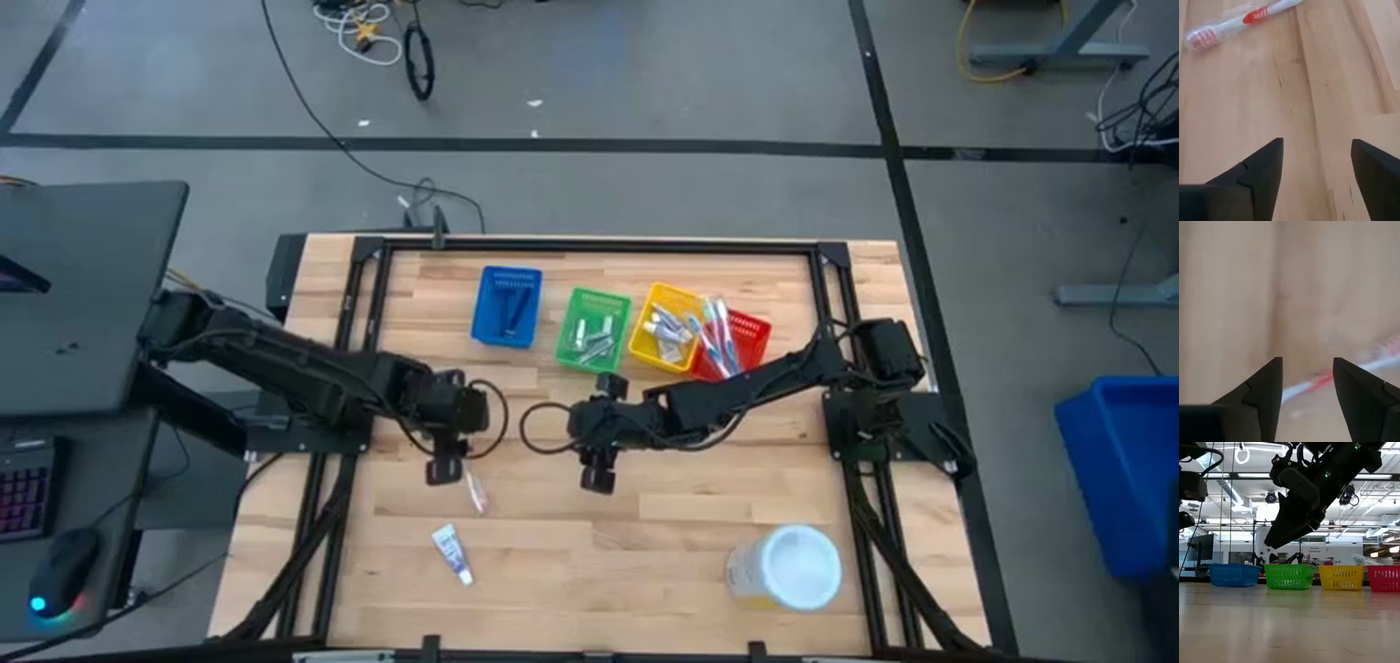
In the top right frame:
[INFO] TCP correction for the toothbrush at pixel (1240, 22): Left 0.084 m; up 0.072 m
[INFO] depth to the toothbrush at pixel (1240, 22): 0.235 m
